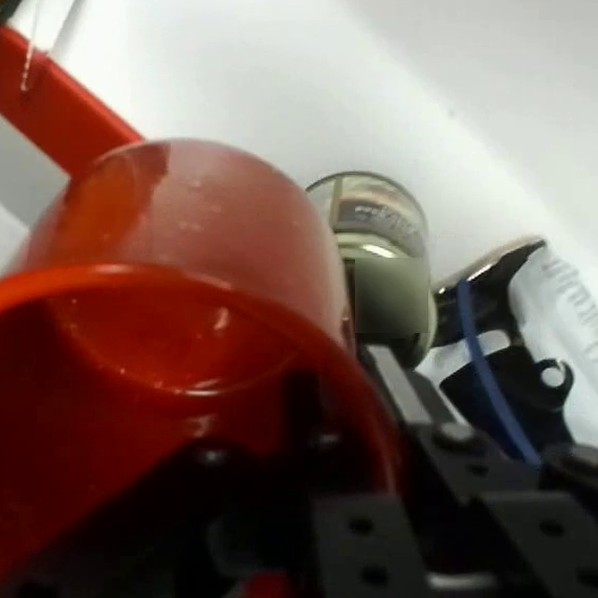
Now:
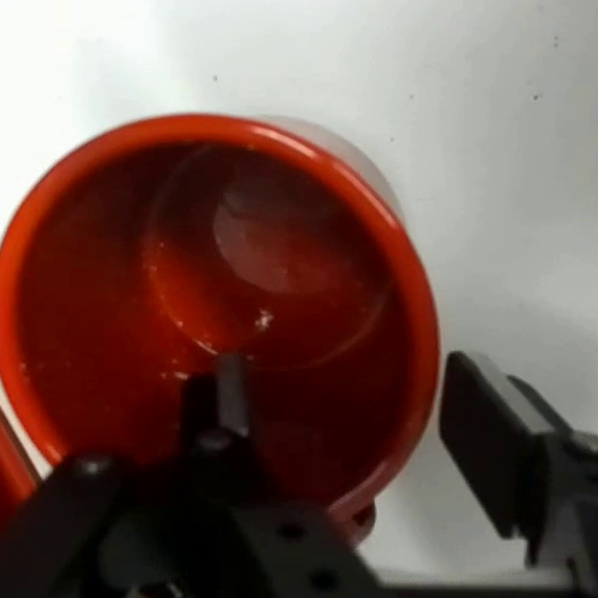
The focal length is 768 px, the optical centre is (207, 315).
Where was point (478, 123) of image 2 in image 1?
out of view
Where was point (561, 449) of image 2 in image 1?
on the gripper
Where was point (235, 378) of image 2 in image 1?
on the gripper
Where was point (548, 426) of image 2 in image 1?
on the gripper
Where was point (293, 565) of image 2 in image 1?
on the gripper
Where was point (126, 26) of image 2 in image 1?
out of view
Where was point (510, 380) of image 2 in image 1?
on the gripper
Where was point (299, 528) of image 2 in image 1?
on the gripper
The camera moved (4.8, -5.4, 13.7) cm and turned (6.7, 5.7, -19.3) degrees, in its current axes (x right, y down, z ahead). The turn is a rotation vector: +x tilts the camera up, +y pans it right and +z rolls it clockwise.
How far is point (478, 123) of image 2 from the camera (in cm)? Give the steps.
Match in image 1: out of view, so can't triangulate
Estimated depth ≈ 19.4 cm
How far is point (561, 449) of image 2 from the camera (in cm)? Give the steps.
Match in image 1: it moves with the camera, so can't triangulate
Estimated depth ≈ 12.7 cm
